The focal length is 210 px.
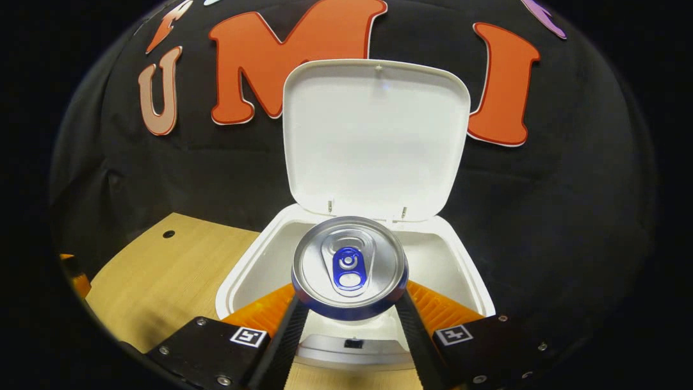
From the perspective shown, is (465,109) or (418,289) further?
(465,109)

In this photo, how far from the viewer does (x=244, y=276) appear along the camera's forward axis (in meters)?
0.132

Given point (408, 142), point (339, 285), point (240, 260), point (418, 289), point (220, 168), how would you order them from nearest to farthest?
point (339, 285)
point (418, 289)
point (240, 260)
point (408, 142)
point (220, 168)

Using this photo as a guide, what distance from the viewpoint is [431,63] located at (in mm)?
244

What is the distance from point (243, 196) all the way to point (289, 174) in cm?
36.2

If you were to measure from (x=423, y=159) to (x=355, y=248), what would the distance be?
14.2cm

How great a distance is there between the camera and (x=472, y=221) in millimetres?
444

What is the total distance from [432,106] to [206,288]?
0.633 metres

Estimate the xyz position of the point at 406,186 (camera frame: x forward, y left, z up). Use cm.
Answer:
(21.7, -6.5, 1.0)

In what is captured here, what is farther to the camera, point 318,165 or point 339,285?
point 318,165

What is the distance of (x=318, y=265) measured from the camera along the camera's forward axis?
10.1 centimetres

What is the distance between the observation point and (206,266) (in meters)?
0.474

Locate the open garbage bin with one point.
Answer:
(462,279)

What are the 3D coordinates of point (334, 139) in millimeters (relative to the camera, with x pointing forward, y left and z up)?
(202, 12, 64)

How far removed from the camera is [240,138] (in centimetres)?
38.3

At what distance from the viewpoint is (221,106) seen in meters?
0.329

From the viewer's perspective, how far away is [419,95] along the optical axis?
163mm

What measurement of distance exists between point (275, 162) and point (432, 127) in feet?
1.096
